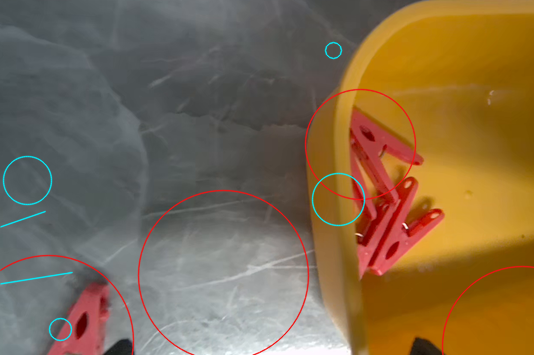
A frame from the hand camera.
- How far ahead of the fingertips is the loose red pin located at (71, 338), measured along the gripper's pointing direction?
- about 2.6 cm
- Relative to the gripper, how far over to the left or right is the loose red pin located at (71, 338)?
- 9.4 cm to the left
